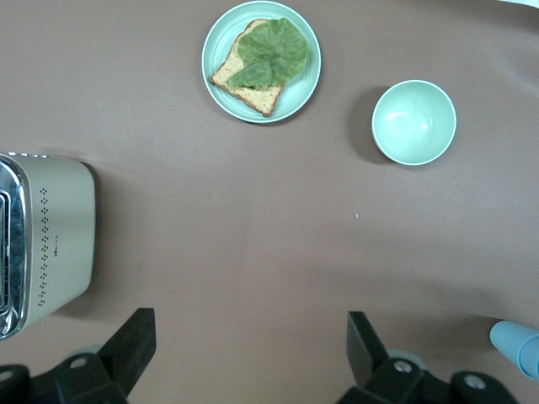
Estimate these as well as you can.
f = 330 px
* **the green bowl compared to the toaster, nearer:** toaster
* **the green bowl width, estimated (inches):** 5.3
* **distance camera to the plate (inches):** 22.0
